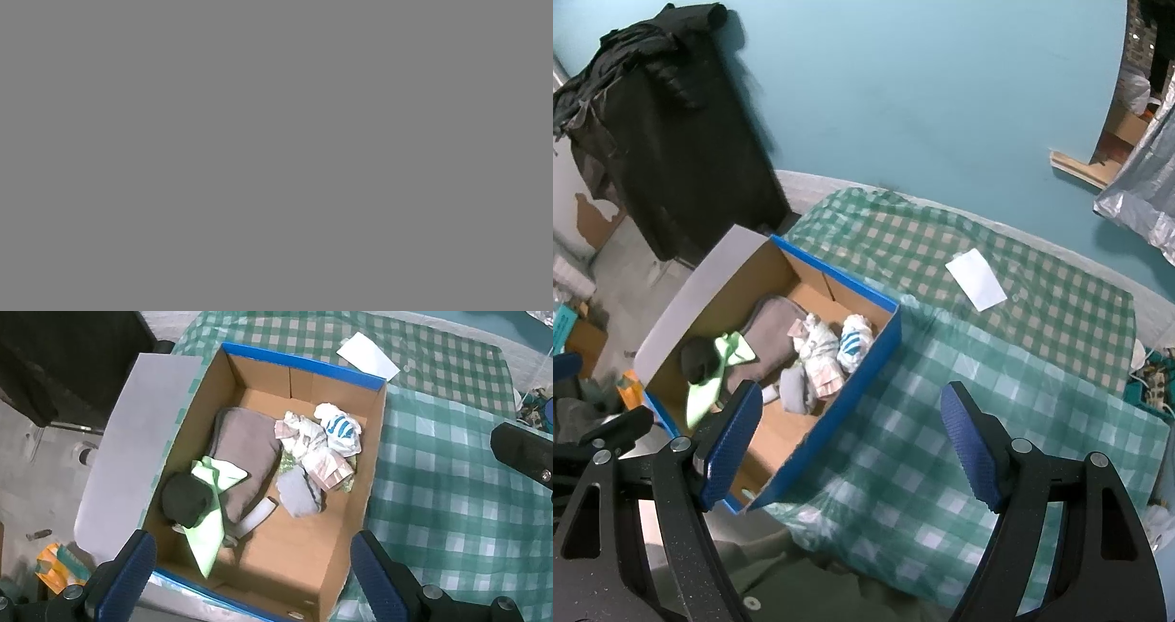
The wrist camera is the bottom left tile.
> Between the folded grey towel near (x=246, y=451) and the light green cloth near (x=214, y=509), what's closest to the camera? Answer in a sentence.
Looking at the folded grey towel near (x=246, y=451) and the light green cloth near (x=214, y=509), what sits nearer the lens is the light green cloth.
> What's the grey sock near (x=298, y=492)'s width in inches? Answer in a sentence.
The span of the grey sock near (x=298, y=492) from edge to edge is 2.7 inches.
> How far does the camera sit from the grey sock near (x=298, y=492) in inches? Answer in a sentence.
Seen from the camera, the grey sock near (x=298, y=492) lies at a depth of 14.4 inches.
